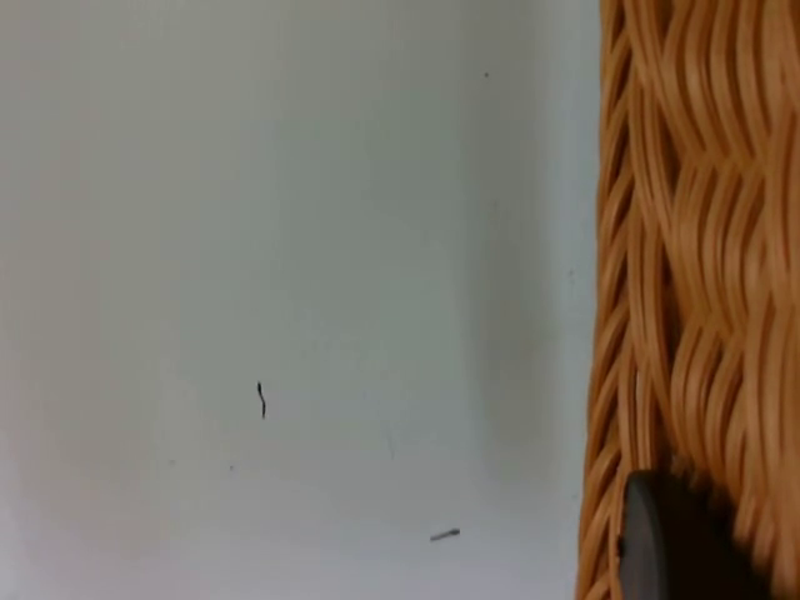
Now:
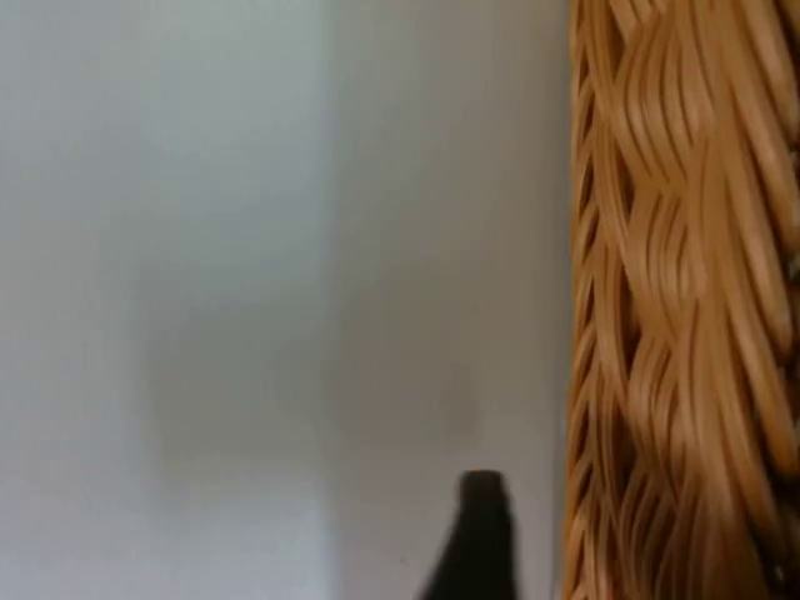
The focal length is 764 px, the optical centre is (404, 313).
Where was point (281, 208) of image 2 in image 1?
[113, 96]
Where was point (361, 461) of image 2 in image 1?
[166, 230]
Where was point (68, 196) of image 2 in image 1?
[6, 90]
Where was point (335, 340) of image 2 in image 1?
[147, 165]
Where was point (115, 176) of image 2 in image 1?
[28, 80]
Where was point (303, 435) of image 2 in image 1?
[132, 213]
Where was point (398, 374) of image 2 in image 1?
[184, 185]
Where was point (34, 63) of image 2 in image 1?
out of view
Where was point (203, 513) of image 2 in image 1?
[81, 248]
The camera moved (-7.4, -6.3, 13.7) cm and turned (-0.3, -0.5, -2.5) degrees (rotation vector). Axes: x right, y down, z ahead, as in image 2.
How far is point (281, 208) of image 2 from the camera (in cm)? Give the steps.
Match in image 1: (113, 96)
Lens distortion: small
Without the rotation = (113, 96) rotated by (0.3, 0.5, 2.5) degrees = (130, 80)
Parallax in x = 130 − 281 = -151 px
Pixels from centre = 130 − 404 = -274 px
Depth = (focal length × move right − pixels from centre × move ahead) / parallax = (764 × (-7.4) − (-274) × 13.7) / (-151) = (-5653.6 − (-3753.8)) / (-151) = -1899.8 / (-151) = 12.6 cm
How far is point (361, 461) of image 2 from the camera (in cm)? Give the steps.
Match in image 1: (166, 230)
Lens distortion: small
Without the rotation = (166, 230) rotated by (0.3, 0.5, 2.5) degrees = (177, 216)
Parallax in y = 216 − 461 = -245 px
Pixels from centre = 216 − 313 = -97 px
Depth = (focal length × move down − pixels from centre × move ahead) / parallax = (764 × (-6.3) − (-97) × 13.7) / (-245) = (-4813.2 − (-1328.9)) / (-245) = -3484.3 / (-245) = 14.2 cm
